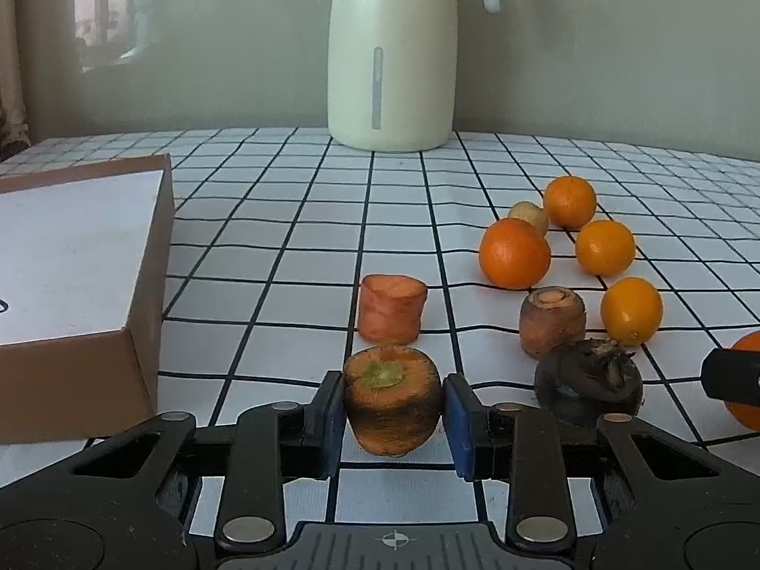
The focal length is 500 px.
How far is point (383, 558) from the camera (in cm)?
5.6
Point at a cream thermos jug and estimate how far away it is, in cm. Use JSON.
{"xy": [394, 24], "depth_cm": 43.1}
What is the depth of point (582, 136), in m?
0.616
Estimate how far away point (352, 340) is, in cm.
22.3
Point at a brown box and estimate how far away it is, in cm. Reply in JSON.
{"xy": [11, 299], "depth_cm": 22.6}
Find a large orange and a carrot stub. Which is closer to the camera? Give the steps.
Large orange: at (513, 253), depth ≈ 25.2 cm
Carrot stub: at (390, 299), depth ≈ 21.3 cm
Depths: 21.3 < 25.2
Closer to the camera: carrot stub
